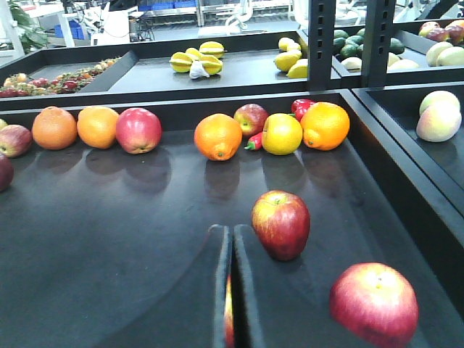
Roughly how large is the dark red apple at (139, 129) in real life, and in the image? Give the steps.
True span: about 9.6 cm
Edges: (139, 107), (139, 153)
Span in pixels = 153 - 107 = 46 px
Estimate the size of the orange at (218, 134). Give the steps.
True span: about 9.1 cm
Edges: (204, 155), (231, 117)
Span in pixels = sqrt((231 - 204)^2 + (155 - 117)^2) = 47 px
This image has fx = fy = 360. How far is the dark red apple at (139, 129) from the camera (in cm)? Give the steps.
Depth = focal length * true span / span in pixels = 360 * 9.6 / 46 = 75.1 cm
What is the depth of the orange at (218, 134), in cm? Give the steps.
Depth = focal length * true span / span in pixels = 360 * 9.1 / 47 = 69.7 cm
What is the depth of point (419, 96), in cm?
82.2
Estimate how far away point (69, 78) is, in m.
1.303
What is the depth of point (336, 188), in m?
0.609
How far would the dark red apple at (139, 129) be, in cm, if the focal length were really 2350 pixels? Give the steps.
Depth = focal length * true span / span in pixels = 2350 * 9.6 / 46 = 490.4 cm
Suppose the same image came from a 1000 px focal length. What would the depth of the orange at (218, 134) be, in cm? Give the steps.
Depth = focal length * true span / span in pixels = 1000 * 9.1 / 47 = 193.6 cm
